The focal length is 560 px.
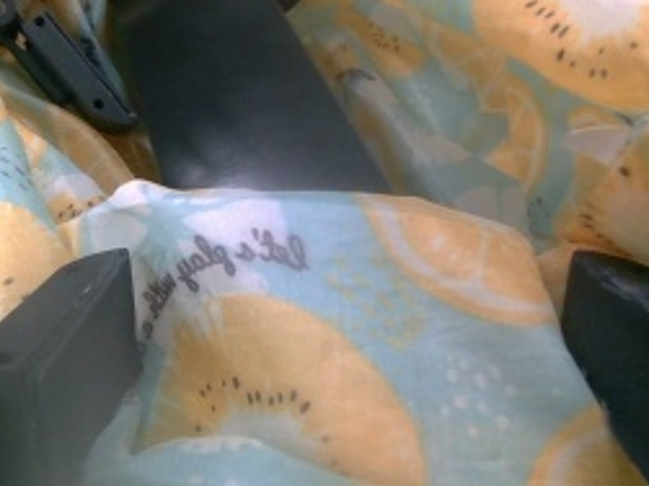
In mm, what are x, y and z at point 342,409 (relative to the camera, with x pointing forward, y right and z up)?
(83, 3, -24)

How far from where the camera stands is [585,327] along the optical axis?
0.088 meters

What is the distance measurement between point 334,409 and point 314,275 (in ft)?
0.069

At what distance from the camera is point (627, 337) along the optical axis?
0.260 ft

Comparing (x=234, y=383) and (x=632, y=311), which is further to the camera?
(x=234, y=383)

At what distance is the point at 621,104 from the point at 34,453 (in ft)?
0.313

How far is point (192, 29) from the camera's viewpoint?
0.167 meters

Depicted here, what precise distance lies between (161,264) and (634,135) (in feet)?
0.246

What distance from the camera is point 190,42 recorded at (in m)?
0.164

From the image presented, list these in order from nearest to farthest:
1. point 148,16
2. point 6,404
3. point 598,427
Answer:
point 6,404 < point 598,427 < point 148,16

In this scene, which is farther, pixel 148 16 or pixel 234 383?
pixel 148 16

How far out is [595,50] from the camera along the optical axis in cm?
10.6

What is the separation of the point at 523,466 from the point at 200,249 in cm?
5.8

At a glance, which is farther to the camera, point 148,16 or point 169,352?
point 148,16

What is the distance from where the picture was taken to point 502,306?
8.9cm

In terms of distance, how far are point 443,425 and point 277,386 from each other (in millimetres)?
27

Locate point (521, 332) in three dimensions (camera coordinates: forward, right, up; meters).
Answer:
(0.088, 0.030, -0.014)

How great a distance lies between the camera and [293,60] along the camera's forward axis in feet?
0.503

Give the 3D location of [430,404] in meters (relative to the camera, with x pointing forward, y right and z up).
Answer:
(0.084, 0.016, -0.024)

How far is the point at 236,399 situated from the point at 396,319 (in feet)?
0.109

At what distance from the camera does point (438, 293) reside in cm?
9.0

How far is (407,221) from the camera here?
0.094m

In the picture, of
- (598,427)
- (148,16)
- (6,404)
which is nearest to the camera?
(6,404)
